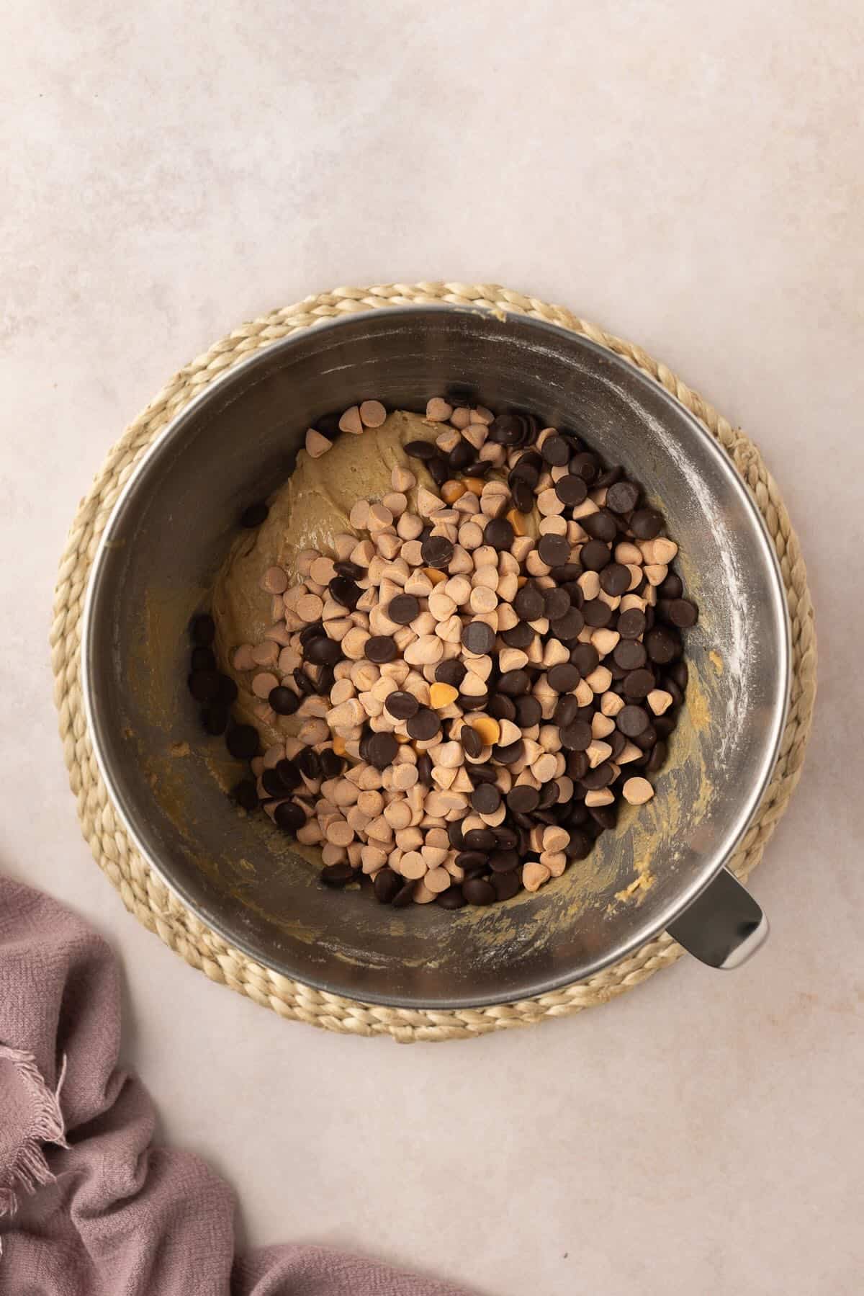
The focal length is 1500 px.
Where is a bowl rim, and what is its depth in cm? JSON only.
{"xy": [744, 805], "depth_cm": 46.7}
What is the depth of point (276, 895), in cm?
53.1
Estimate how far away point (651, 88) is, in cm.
55.7
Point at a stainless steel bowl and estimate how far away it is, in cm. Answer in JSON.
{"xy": [254, 851], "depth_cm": 54.1}
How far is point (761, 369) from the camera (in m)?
0.556
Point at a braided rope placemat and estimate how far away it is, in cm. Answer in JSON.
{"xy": [113, 828], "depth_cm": 54.7}
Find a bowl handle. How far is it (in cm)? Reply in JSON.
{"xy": [721, 924], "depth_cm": 46.6}
